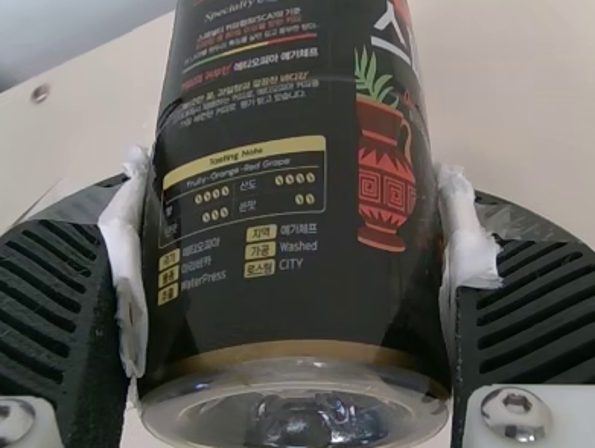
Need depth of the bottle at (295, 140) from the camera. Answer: 99 mm
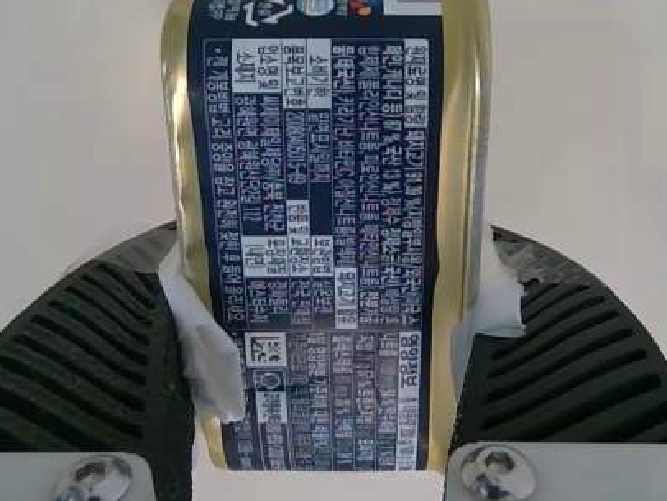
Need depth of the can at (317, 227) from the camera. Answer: 98 mm
